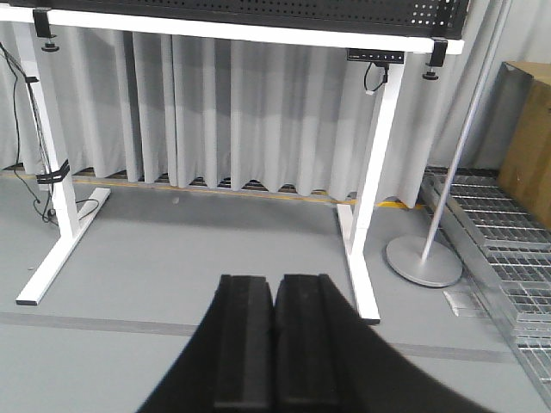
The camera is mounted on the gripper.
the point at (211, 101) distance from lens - 68.9 inches
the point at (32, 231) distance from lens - 63.9 inches
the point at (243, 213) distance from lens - 72.5 inches
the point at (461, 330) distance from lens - 53.4 inches
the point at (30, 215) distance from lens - 67.2 inches
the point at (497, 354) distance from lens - 50.5 inches
